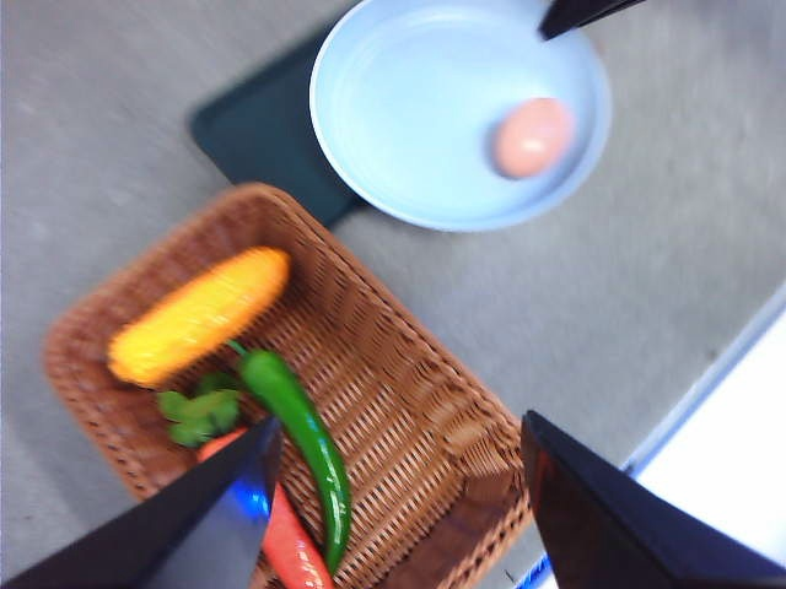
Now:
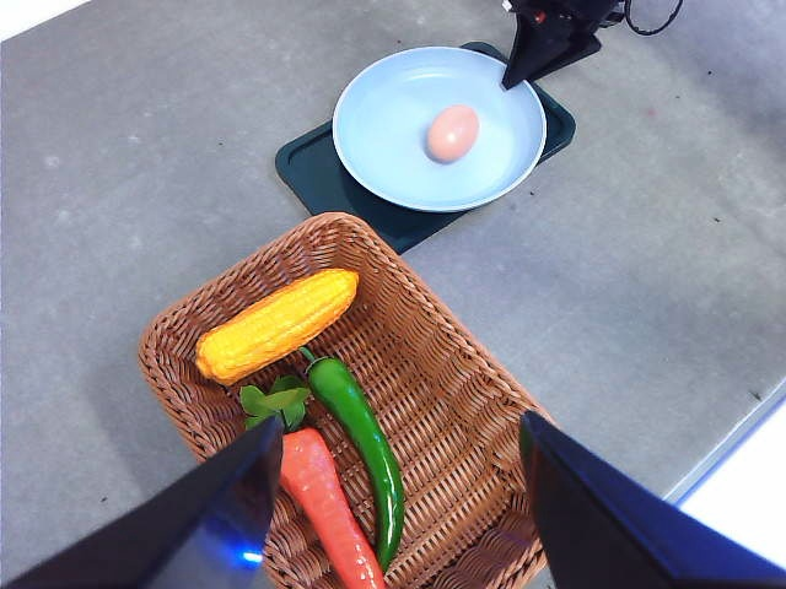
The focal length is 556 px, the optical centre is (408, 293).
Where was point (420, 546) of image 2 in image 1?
[370, 542]
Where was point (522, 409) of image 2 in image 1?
[469, 393]
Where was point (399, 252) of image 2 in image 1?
[331, 223]
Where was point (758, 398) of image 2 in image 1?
[714, 357]
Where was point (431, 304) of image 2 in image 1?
[368, 285]
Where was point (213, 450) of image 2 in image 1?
[136, 465]
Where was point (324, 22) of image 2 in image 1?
out of view
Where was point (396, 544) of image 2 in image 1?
[344, 544]
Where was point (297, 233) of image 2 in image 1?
[214, 212]
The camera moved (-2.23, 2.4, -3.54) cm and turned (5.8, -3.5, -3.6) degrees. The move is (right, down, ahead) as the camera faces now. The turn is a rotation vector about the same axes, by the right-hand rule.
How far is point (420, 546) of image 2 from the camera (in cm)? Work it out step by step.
In image 1: (370, 542)
Lens distortion: small
Corrected for the turn = (370, 542) rotated by (-5.8, 3.5, 3.6) degrees = (385, 610)
Shift in y = 610 − 546 = 64 px
Pixels from centre = 610 − 293 = 317 px
Depth = (focal length × move down − pixels from centre × move ahead) / shift = (556 × 2.4 − 317 × (-3.54)) / 64 = (1334.4 − (-1122.18)) / 64 = 2456.58 / 64 = 38.4 cm
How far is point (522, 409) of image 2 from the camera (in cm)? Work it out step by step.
In image 1: (469, 393)
Lens distortion: small
Corrected for the turn = (469, 393) rotated by (-5.8, 3.5, 3.6) degrees = (497, 458)
Shift in y = 458 − 409 = 49 px
Pixels from centre = 458 − 293 = 165 px
Depth = (focal length × move down − pixels from centre × move ahead) / shift = (556 × 2.4 − 165 × (-3.54)) / 49 = (1334.4 − (-584.1)) / 49 = 1918.5 / 49 = 39.2 cm
